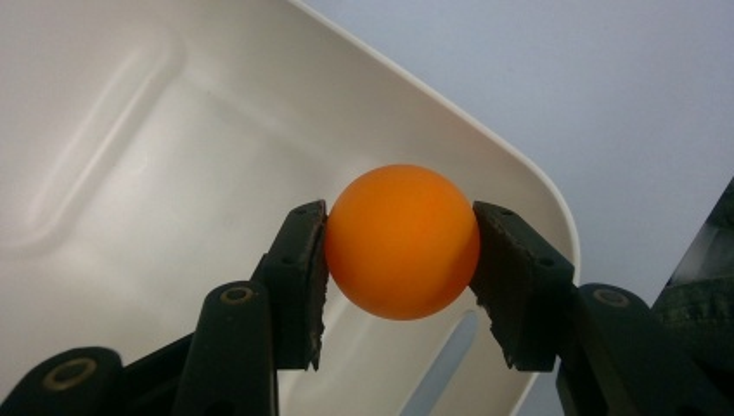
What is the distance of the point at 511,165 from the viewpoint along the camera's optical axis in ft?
0.358

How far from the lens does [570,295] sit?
70 mm

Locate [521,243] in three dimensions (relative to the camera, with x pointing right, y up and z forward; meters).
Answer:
(0.032, -0.007, 0.079)

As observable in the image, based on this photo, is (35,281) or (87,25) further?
(35,281)

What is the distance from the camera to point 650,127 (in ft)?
0.848

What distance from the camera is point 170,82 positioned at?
242 millimetres

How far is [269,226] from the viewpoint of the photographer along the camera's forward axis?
0.243 metres

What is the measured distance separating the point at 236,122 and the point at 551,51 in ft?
0.719

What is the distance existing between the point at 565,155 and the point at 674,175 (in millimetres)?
78

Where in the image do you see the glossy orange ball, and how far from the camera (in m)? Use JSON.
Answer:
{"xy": [402, 240], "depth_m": 0.077}

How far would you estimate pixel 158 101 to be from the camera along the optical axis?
0.241 meters

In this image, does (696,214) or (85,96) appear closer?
(85,96)

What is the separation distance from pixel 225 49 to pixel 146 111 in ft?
0.214

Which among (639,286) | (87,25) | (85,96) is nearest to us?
(87,25)

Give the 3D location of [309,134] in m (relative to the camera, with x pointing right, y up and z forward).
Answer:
(-0.037, 0.048, 0.242)

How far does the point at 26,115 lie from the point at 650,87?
0.390 m

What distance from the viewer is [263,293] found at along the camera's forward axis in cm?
6.9

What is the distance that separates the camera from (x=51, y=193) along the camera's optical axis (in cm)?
23.5
